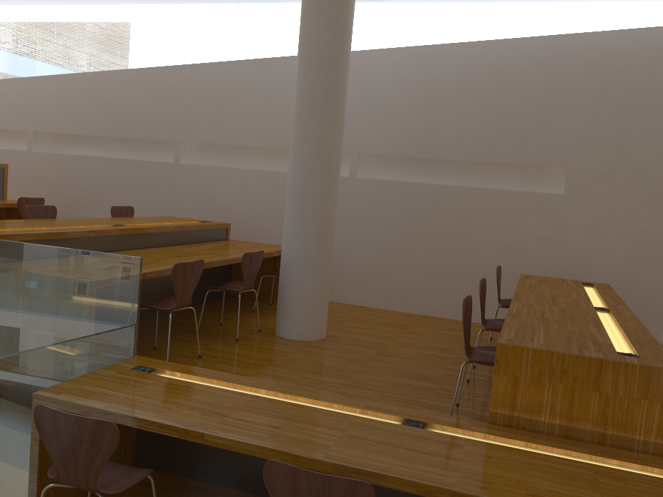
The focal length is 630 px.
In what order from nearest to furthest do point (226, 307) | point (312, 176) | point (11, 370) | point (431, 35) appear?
point (11, 370), point (312, 176), point (226, 307), point (431, 35)

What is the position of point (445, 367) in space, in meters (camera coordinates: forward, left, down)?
(4.71, -0.85, 0.88)

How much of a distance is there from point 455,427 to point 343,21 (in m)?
3.36

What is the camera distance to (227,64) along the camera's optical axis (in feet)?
23.8

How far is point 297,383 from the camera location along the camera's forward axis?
400 centimetres

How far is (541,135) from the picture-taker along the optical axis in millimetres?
6229

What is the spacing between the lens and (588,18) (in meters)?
6.14

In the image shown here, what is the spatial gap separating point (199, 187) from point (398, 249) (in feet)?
8.15

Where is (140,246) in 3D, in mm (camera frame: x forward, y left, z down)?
(5292, 1596, -18)

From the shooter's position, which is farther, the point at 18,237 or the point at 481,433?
the point at 18,237

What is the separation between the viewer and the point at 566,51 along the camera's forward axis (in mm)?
6111

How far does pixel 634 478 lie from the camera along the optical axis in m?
2.45

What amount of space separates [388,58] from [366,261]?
84.6 inches

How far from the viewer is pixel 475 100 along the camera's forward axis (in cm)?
640

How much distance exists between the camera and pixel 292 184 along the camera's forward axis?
507cm

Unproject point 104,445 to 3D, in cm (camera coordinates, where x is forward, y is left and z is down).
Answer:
(234, 84, 73)

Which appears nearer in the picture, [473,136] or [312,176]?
[312,176]

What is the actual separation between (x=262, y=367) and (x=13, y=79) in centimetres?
617

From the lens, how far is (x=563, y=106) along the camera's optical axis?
6150 millimetres

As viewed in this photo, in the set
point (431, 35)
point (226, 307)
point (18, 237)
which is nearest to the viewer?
point (18, 237)

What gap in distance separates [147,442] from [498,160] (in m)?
4.40

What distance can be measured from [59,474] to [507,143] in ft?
17.0

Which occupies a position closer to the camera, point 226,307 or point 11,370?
point 11,370
